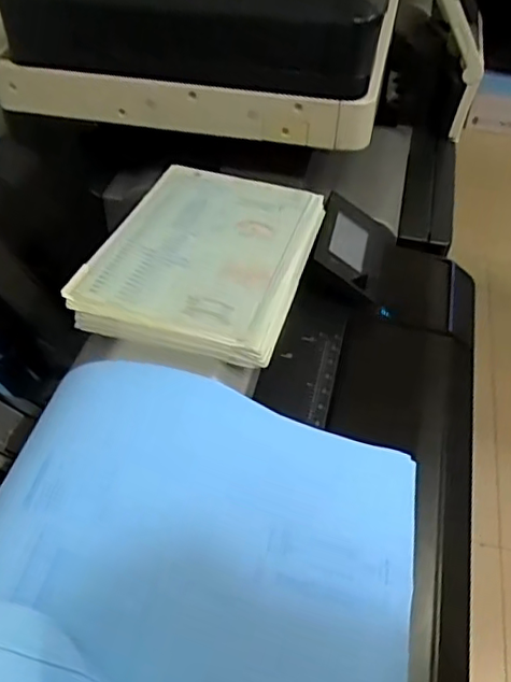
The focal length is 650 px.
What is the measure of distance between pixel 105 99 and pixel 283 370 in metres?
0.605

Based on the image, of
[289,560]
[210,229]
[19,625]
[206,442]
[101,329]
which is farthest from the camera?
[210,229]

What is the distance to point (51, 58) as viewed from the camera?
1.087m

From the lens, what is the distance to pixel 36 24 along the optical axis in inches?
41.35

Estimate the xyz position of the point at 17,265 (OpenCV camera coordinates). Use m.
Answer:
(-0.286, -0.090, 0.783)

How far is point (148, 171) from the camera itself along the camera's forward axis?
120.2cm

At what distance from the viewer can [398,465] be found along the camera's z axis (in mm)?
673

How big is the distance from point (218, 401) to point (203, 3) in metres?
0.636

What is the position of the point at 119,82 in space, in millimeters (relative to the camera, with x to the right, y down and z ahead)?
(-217, -410, 1072)

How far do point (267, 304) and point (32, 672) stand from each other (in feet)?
1.383

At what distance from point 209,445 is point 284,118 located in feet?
1.997

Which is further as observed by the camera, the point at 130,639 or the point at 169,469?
the point at 169,469

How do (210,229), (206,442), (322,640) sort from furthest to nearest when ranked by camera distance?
(210,229), (206,442), (322,640)

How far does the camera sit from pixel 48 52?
3.536 ft

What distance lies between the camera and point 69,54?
1.067 m

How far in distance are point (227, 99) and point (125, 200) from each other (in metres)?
0.319

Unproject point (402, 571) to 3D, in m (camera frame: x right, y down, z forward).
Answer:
(0.137, 0.215, 0.587)

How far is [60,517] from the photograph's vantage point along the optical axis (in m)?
0.531

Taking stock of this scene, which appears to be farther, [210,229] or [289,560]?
[210,229]

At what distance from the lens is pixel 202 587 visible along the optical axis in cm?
52.5

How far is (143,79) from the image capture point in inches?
41.72

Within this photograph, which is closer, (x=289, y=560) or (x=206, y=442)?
(x=289, y=560)

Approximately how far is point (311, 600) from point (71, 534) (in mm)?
213
